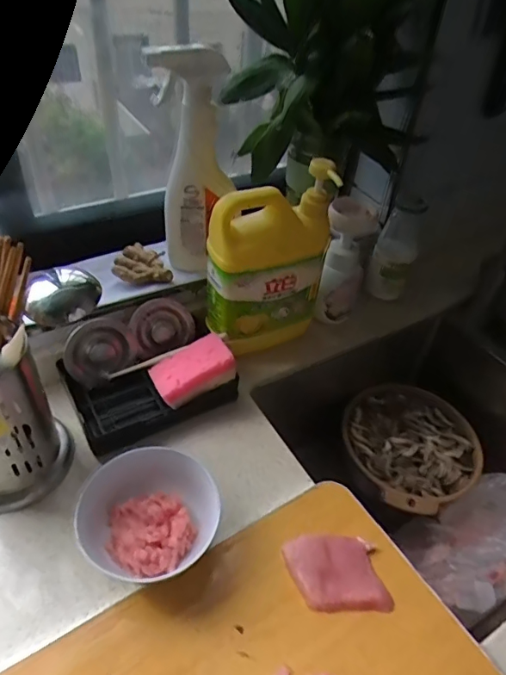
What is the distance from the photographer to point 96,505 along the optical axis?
0.46 m

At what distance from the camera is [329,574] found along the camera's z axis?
0.45 meters

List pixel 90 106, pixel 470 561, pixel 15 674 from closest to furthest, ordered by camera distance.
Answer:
pixel 15 674
pixel 470 561
pixel 90 106

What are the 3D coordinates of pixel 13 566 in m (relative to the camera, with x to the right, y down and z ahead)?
(-0.222, 0.212, 0.458)

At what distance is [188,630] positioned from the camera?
418mm

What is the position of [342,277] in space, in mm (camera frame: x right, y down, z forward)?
(125, -84, 692)

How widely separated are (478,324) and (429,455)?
0.906ft

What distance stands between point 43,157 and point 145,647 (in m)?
0.65

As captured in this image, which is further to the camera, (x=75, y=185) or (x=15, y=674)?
(x=75, y=185)

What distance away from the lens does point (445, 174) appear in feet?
2.41

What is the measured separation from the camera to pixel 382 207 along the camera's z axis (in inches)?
29.79

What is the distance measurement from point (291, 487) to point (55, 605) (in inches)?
9.82

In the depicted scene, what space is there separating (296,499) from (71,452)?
25.3 centimetres

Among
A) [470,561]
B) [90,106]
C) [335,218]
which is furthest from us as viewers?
[90,106]

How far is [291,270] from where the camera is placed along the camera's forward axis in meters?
0.59

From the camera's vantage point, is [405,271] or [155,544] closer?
[155,544]

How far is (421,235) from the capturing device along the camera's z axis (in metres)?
0.89

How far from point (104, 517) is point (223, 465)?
0.444 feet

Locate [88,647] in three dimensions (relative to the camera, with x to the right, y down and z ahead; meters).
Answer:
(-0.135, 0.253, 0.405)

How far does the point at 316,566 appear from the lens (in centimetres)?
45.2

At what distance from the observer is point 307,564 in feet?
1.49

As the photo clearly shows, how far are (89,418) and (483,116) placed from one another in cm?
68.1

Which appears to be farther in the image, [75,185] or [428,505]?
[75,185]
